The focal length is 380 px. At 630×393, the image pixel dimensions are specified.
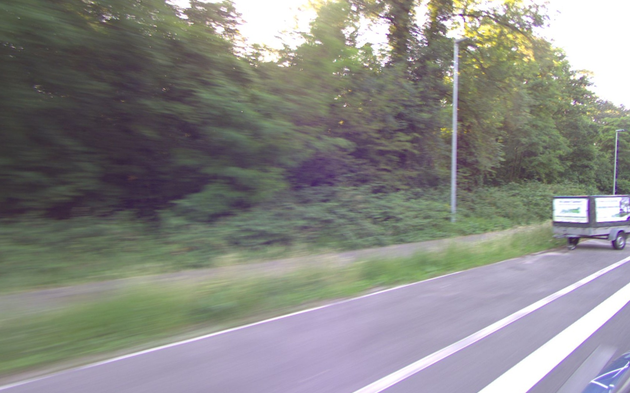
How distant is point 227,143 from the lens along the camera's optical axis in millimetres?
10395

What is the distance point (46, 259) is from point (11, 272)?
1154mm

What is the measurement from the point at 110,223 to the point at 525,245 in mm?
11580

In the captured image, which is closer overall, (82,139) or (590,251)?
(82,139)

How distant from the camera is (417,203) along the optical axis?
53.6 feet

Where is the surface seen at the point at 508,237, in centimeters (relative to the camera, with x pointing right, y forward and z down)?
(568, 1136, 116)

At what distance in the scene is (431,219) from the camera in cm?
1447

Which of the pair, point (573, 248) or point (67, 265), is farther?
point (573, 248)

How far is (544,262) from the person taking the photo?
898 cm

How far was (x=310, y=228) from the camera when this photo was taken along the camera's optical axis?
37.3 ft

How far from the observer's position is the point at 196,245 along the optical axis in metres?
9.15

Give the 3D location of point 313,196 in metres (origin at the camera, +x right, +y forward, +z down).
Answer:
(-0.07, 12.82, -0.01)

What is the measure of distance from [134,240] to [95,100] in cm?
458

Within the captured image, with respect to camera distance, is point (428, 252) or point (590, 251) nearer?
point (428, 252)

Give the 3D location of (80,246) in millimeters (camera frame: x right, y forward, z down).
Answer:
(-5114, 8002, 1048)

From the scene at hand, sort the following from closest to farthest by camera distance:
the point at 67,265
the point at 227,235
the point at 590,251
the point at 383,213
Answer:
the point at 67,265 → the point at 227,235 → the point at 590,251 → the point at 383,213

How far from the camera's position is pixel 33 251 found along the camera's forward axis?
7580mm

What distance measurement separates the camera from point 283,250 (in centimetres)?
1001

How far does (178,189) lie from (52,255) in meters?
4.40

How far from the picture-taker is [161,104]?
9.73 metres

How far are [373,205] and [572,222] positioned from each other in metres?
6.47

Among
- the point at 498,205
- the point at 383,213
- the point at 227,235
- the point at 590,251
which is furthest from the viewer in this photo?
the point at 498,205

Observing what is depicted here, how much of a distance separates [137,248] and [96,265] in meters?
1.23
